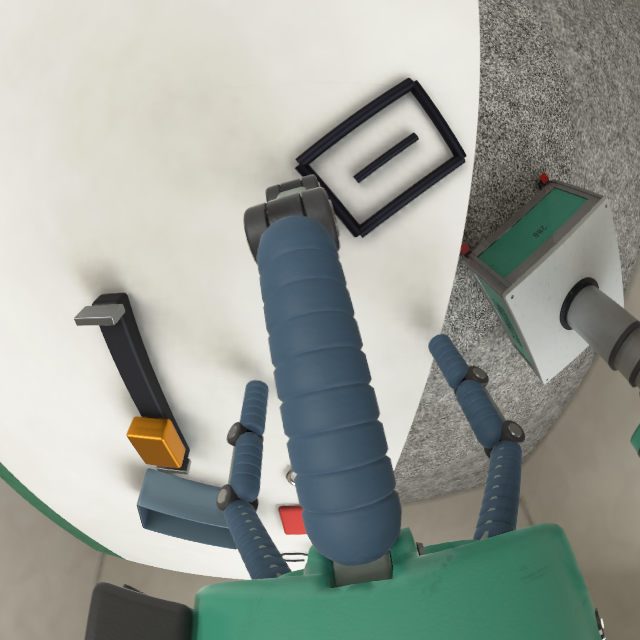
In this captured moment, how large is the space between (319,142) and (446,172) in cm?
6.7

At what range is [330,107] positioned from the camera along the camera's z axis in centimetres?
12.3

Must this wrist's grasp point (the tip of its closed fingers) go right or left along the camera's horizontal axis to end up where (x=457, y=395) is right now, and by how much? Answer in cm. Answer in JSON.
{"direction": "right", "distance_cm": 6.6}

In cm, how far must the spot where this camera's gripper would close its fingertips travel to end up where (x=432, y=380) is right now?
126.2

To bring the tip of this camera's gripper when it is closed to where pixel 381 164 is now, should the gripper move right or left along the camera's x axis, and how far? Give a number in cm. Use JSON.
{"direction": "right", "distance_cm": 2.2}

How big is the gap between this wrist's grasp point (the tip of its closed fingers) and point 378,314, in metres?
0.031

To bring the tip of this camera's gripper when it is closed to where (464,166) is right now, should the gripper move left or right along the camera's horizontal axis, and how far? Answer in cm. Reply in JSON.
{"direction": "right", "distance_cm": 7.1}

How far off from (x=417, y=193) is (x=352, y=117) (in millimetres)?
51

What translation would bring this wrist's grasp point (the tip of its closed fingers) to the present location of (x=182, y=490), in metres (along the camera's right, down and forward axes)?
(-0.161, 0.188, 0.100)

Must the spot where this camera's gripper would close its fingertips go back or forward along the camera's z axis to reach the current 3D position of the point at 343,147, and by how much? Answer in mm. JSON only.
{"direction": "back", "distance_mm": 41}

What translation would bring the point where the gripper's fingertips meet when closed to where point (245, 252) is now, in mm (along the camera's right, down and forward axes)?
(-50, -38, -15)

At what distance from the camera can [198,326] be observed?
0.605ft

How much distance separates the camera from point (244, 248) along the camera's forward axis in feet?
0.525

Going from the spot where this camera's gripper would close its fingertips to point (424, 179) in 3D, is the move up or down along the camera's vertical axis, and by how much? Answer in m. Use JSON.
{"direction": "up", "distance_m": 0.074}

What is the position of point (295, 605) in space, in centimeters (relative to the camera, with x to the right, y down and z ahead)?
(-0.3, 4.1, 3.0)

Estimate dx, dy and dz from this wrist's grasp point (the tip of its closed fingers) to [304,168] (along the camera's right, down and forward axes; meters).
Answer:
(-0.016, -0.073, -0.043)

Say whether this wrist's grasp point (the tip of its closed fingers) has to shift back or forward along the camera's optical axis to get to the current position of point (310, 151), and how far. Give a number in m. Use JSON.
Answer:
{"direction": "back", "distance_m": 0.047}

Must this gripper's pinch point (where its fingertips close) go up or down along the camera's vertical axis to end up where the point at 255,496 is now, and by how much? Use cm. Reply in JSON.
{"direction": "down", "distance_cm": 8.8}

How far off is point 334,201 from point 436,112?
7.2 centimetres

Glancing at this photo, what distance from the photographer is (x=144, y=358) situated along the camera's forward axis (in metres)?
0.186
